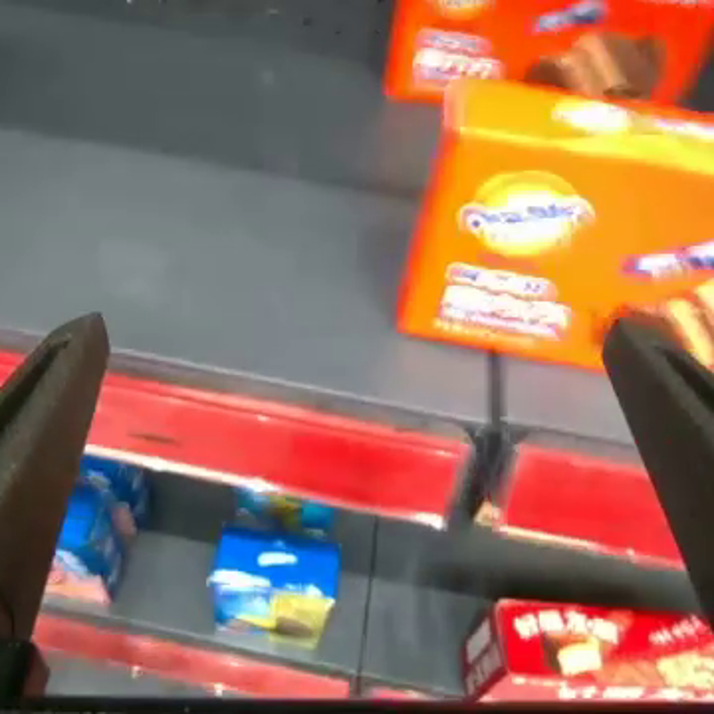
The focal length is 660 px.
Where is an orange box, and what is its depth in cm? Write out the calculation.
Position in the image: (601, 48)
Edges: (389, 51), (707, 51)
Size in pixels = 707 − 389 = 318 px
Actual size ≈ 19.0 cm
Depth = focal length × actual size / size in pixels = 660 × 19.0 / 318 = 39.4 cm
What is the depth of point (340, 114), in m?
0.401
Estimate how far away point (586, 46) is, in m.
0.400
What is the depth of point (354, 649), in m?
0.588
